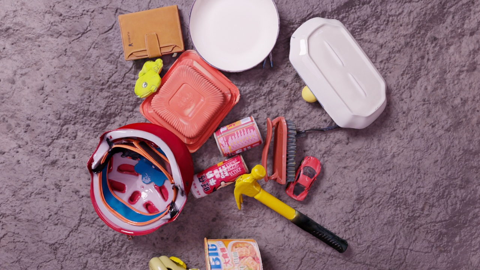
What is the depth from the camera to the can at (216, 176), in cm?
76.5
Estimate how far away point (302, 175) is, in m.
0.766
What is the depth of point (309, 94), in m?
0.740
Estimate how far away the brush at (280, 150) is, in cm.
75.8
